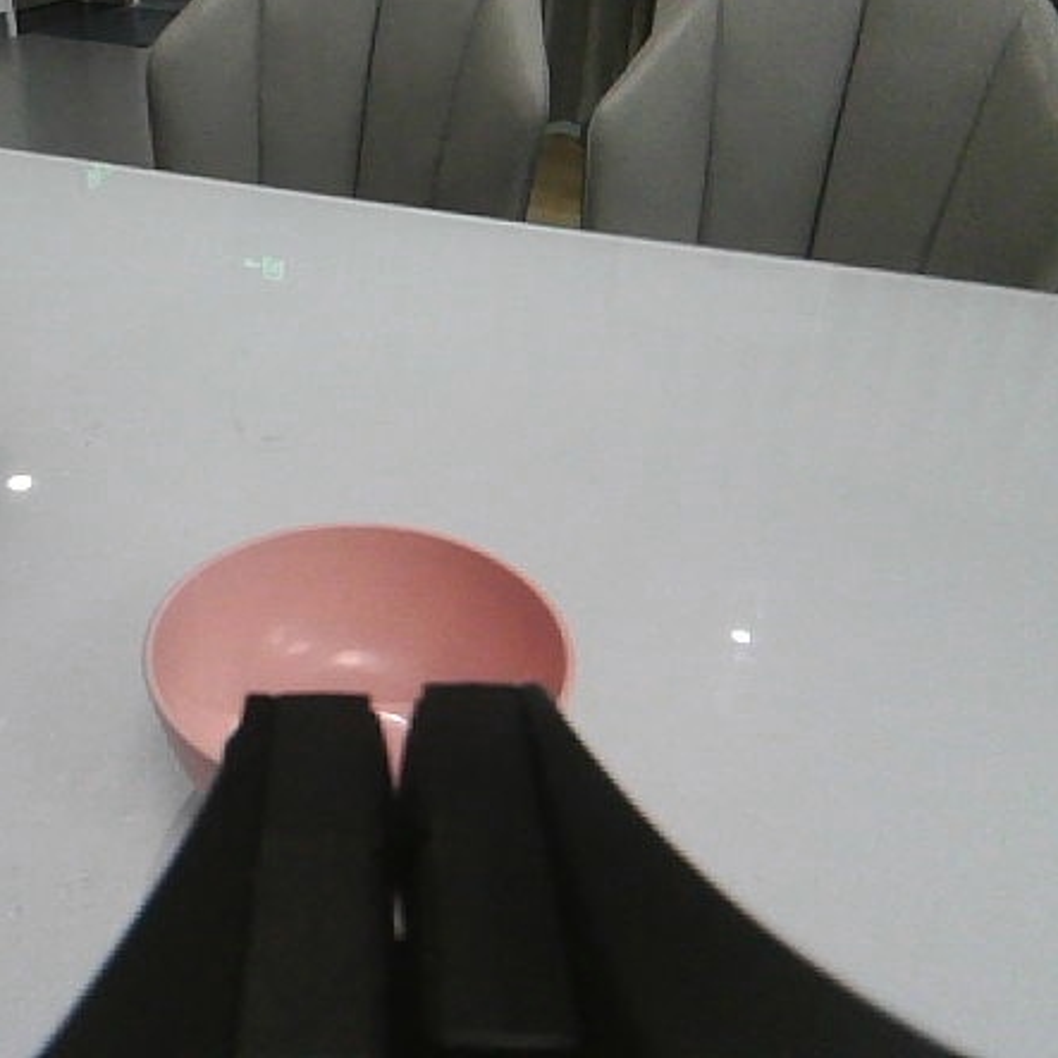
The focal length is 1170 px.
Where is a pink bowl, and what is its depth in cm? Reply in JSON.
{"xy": [371, 610], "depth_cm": 42.5}
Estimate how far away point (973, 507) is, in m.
0.562
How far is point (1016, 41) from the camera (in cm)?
111.6
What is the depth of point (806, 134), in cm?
122.2
